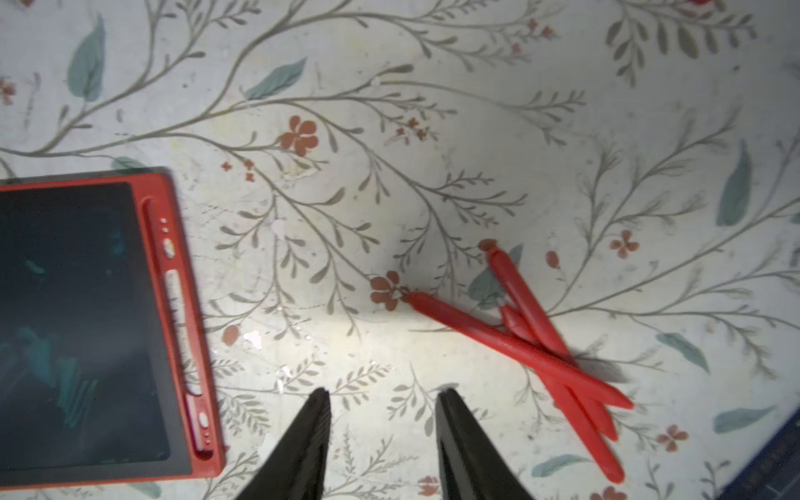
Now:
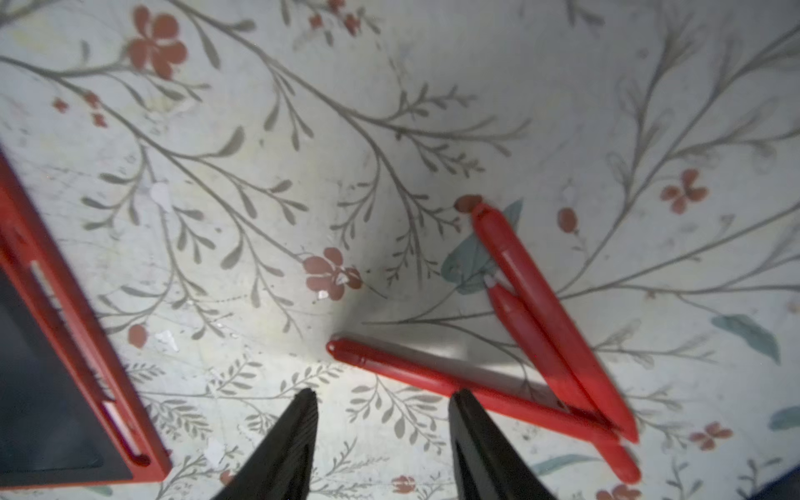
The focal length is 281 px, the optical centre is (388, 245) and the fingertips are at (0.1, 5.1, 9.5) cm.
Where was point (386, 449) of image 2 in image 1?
[416, 447]
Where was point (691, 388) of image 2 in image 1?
[651, 393]
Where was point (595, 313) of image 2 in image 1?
[575, 328]
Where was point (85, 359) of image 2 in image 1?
[181, 355]
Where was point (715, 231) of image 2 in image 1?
[648, 271]
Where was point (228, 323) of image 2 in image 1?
[306, 326]
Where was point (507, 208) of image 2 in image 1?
[512, 249]
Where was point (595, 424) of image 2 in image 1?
[582, 424]
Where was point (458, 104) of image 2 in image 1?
[482, 183]
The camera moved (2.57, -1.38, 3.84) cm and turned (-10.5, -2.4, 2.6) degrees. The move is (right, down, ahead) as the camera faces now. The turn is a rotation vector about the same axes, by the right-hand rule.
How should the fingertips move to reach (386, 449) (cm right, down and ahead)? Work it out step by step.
Match in image 1: (416, 447)
Lens distortion: small
With the camera's turn undone = (416, 447) rotated by (10.5, 2.4, -2.6) degrees = (432, 377)
Shift in y = 377 − 449 = -72 px
Pixels from centre = 377 − 245 = 132 px
Depth = (focal length × move down − pixels from centre × move ahead) / shift = (281 × (-1.38) − 132 × 3.84) / (-72) = (-387.78 − 506.88) / (-72) = -894.66 / (-72) = 12.4 cm
Right of the camera ≈ -0.1 cm
Down from the camera ≈ 8.4 cm
From the fingertips = (right, down, depth) − fingertips = (-0.1, 8.4, 12.4) − (0.1, 5.1, 9.5) = (-0.2, 3.3, 2.9) cm
Between the fingers? no
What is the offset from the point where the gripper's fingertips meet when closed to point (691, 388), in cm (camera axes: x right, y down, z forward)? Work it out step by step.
Match in image 1: (651, 393)
Lens distortion: small
With the camera's turn undone = (651, 393) rotated by (10.5, 2.4, -2.6) degrees = (659, 325)
Shift in y = 325 − 388 = -63 px
Pixels from centre = 325 − 245 = 80 px
Depth = (focal length × move down − pixels from centre × move ahead) / shift = (281 × (-1.38) − 80 × 3.84) / (-63) = (-387.78 − 307.2) / (-63) = -694.98 / (-63) = 11.0 cm
Right of the camera ≈ 11.9 cm
Down from the camera ≈ 5.3 cm
From the fingertips = (right, down, depth) − fingertips = (11.9, 5.3, 11.0) − (0.1, 5.1, 9.5) = (11.8, 0.2, 1.5) cm
Between the fingers? no
